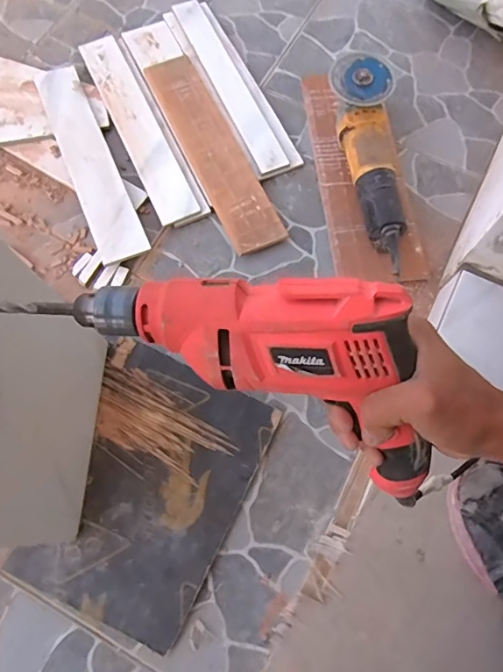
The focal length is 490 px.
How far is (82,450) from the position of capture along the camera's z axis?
0.59 metres

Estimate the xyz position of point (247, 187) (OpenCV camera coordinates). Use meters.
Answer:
(-0.006, -0.223, 0.736)

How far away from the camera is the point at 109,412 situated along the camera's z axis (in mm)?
627

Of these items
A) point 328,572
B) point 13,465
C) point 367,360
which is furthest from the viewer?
point 328,572

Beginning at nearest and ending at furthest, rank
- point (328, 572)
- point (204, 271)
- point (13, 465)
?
point (13, 465), point (328, 572), point (204, 271)

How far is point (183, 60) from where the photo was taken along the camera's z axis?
2.731ft

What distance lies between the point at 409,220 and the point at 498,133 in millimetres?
236

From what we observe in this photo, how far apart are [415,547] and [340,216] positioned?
1.507ft

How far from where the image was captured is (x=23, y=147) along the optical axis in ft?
2.53

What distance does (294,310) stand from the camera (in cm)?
28.8

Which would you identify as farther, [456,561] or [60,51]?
[60,51]

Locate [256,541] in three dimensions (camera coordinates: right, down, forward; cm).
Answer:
(0.6, 24.4, 58.2)

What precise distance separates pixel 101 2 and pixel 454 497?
39.70 inches

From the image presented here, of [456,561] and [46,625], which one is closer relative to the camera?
[456,561]

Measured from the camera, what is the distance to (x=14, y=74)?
824 millimetres

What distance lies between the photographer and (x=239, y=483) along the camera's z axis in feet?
1.97

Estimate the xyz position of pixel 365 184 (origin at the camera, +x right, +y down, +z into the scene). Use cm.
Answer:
(16.1, -21.3, 68.9)

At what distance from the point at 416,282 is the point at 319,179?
0.727ft

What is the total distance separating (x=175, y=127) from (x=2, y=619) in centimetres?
70.8

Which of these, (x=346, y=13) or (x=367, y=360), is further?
(x=346, y=13)

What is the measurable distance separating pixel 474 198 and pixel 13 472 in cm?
71.3

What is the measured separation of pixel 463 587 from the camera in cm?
49.2

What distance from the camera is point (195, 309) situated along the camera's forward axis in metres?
0.29
